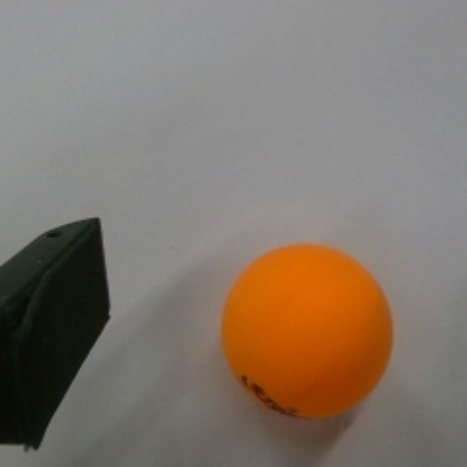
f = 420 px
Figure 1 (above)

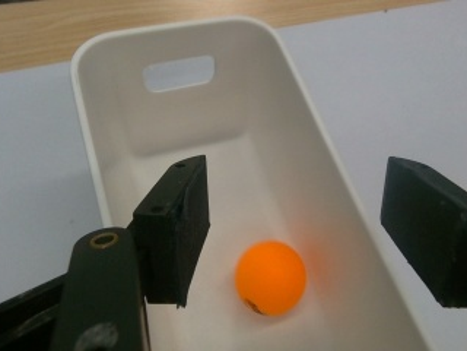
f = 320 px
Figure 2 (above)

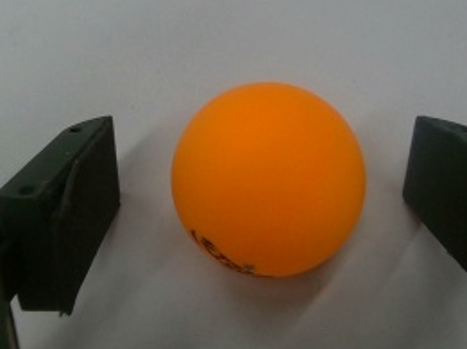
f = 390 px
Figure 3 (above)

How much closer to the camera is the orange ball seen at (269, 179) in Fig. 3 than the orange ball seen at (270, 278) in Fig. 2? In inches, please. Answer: 4.7 in.
